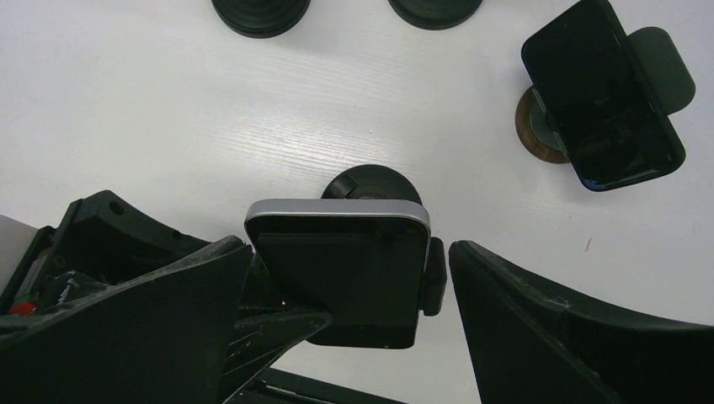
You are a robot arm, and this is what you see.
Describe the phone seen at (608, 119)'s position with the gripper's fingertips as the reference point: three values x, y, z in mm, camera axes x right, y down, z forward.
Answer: (209, -84, 143)
